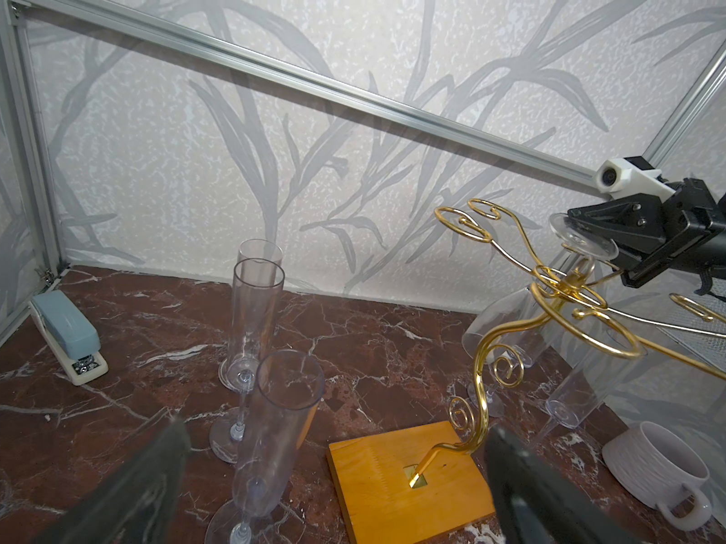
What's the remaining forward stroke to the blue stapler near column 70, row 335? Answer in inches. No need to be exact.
10 inches
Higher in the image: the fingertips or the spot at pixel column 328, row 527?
the fingertips
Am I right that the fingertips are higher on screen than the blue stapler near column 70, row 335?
no
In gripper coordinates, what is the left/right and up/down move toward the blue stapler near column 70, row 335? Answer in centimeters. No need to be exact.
left: 32 centimeters, then down: 15 centimeters
